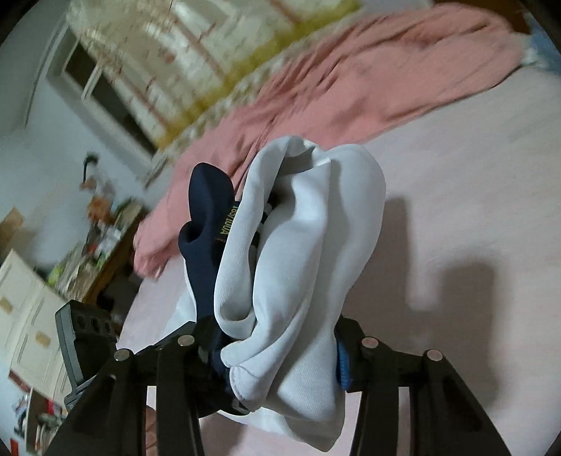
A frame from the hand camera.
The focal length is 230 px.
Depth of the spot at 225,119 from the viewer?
about 74 cm
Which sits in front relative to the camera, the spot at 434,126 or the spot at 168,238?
the spot at 434,126
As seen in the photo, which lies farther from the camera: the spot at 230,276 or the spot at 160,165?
the spot at 160,165
